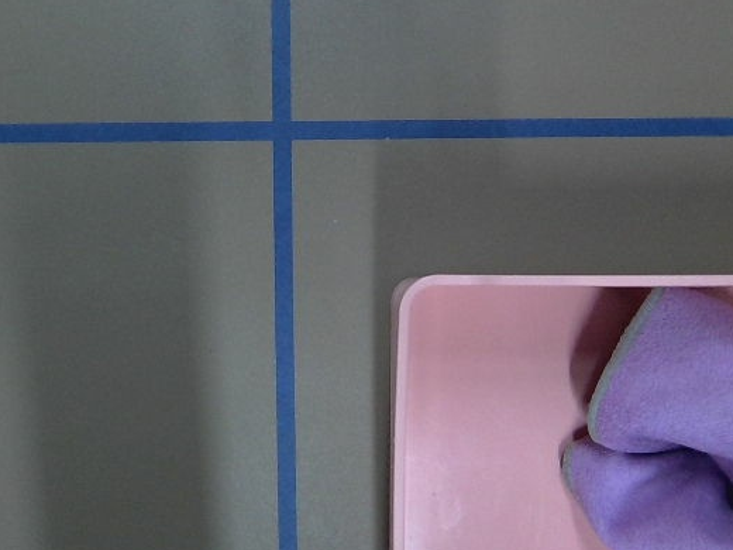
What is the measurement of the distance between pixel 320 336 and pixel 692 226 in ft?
0.697

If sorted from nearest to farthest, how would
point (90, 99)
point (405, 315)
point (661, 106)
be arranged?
point (405, 315) < point (90, 99) < point (661, 106)

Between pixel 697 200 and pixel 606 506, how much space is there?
6.72 inches

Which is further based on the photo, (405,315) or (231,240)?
(231,240)

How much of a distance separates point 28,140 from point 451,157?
0.738 feet

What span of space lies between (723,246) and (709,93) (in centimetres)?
8.3

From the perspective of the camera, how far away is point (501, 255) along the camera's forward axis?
0.358 metres

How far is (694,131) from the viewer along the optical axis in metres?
0.360

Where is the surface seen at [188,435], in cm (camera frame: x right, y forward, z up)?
(-9.7, 35.4, -8.7)

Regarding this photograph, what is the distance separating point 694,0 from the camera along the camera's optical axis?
0.354m

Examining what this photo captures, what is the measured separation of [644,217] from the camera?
362 millimetres

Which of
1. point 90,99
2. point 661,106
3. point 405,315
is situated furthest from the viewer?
point 661,106

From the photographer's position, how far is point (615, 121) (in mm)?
357

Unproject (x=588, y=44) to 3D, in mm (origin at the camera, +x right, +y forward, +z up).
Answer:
(119, 352, 124)

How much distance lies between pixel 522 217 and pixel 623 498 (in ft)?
0.502

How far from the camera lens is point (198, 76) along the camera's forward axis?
0.338 m

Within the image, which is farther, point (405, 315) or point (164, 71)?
point (164, 71)

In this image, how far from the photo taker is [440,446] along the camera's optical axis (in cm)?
36.3

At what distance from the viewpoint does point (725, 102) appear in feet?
1.182

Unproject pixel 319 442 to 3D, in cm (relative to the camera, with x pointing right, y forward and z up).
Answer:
(-2.6, 35.9, -9.1)

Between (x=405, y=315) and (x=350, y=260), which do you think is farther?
(x=350, y=260)

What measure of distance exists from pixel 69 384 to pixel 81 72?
166 millimetres

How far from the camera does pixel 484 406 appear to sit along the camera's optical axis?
36.3cm
